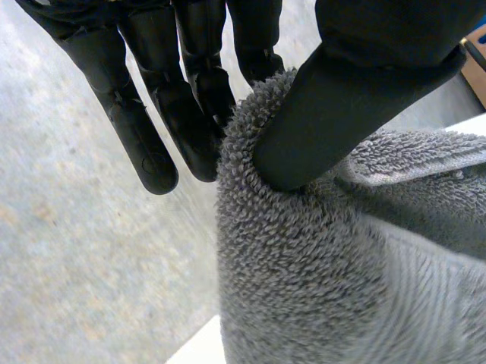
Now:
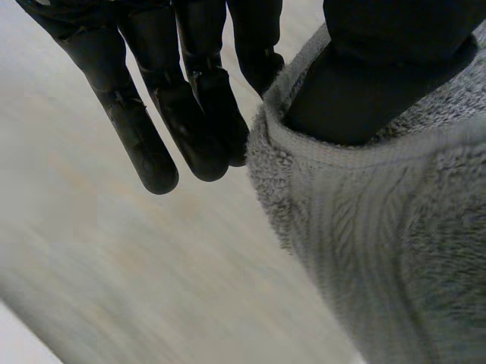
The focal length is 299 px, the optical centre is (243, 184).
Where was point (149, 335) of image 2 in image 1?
out of view
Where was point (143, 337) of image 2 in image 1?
out of view
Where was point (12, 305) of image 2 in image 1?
out of view
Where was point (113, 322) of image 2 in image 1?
out of view
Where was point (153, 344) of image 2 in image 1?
out of view
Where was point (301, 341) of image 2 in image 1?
[112, 351]
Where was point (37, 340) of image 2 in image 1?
out of view
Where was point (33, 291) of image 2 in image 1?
out of view
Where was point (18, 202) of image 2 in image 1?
out of view
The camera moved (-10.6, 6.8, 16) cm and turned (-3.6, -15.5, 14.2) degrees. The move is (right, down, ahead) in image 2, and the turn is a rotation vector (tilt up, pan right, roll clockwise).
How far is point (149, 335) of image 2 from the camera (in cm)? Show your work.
Same point in image 1: out of view, so can't triangulate
Depth by eye ~ 48.8 cm
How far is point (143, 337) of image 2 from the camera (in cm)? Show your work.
Same point in image 1: out of view, so can't triangulate
Depth by eye ~ 48.7 cm
